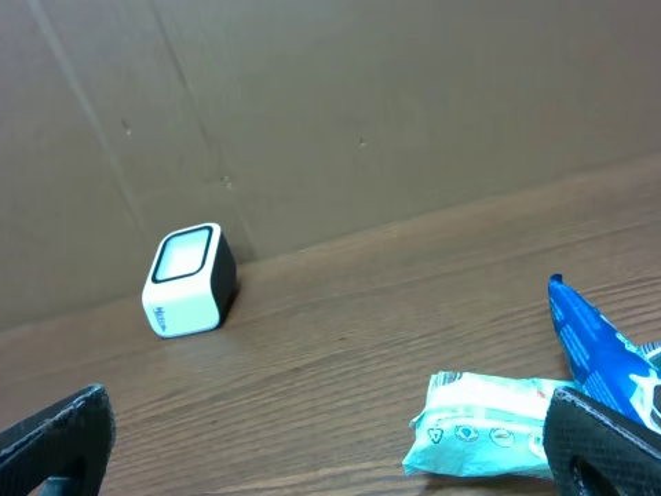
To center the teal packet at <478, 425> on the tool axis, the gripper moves 3.3 inches right and 4.9 inches down.
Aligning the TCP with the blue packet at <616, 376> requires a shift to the right.
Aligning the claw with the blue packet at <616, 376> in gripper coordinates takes 5.7 inches right and 3.2 inches down.
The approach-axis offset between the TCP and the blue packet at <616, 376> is 4.1 inches.
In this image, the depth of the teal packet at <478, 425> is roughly 9.8 inches.
